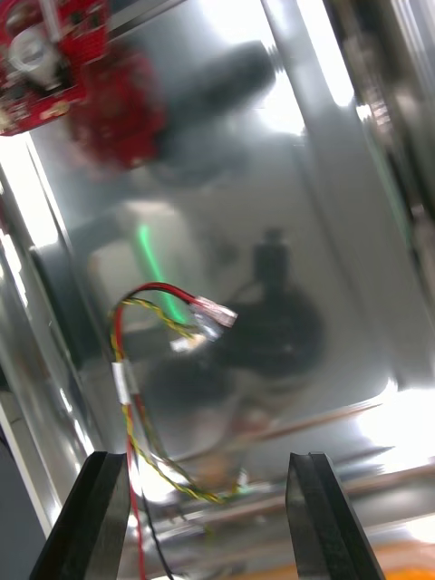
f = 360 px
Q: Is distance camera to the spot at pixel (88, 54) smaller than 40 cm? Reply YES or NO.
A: YES
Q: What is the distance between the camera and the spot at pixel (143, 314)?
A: 20.7 cm
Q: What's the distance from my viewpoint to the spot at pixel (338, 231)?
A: 18.6 cm
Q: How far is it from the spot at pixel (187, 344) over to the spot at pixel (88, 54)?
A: 14.8 cm
